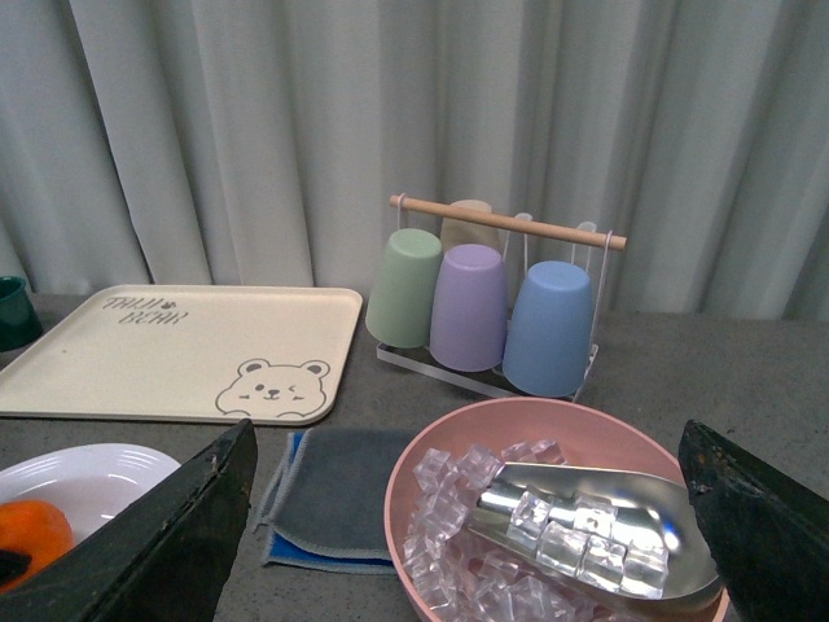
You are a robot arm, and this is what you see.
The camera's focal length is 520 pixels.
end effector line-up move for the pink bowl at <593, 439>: Right 12.5 centimeters, then down 20.3 centimeters
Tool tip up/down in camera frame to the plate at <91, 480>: Down
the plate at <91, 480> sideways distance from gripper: Left 27.9 centimeters
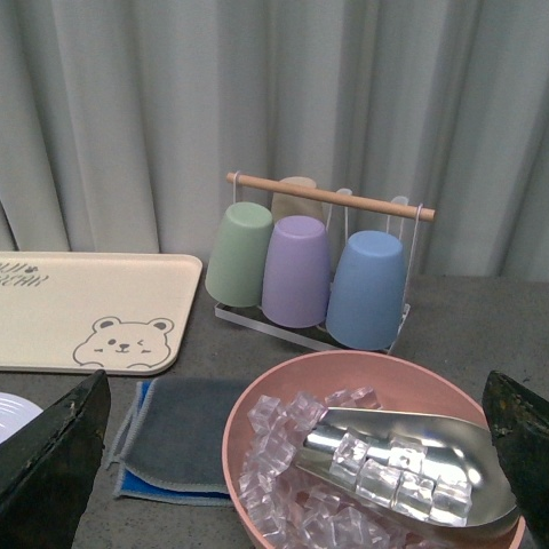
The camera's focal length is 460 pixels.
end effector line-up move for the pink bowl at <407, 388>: Right 12.6 centimeters, then down 20.3 centimeters
